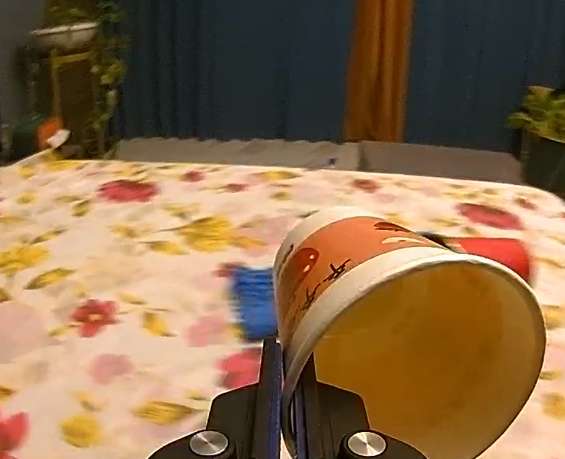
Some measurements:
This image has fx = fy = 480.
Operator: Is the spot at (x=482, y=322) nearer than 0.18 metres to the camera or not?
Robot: yes
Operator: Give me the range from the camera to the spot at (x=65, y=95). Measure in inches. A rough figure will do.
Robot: about 74 inches
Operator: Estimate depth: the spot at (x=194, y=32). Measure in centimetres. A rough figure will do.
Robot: about 283 centimetres
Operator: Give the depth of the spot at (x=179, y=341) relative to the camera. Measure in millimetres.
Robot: about 318 millimetres
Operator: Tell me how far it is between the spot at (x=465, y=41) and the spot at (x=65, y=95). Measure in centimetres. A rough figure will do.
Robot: about 246 centimetres
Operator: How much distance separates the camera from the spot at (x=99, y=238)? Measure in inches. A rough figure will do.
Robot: about 18 inches
